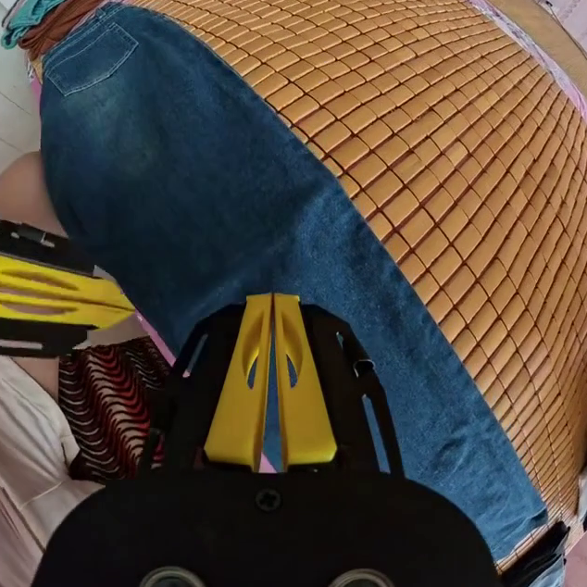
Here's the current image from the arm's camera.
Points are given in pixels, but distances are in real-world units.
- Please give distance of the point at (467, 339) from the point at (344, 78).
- 0.265 m
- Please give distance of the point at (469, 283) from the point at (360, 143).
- 0.154 m
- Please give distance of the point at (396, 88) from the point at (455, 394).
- 0.294 m
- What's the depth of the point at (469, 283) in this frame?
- 0.203 m
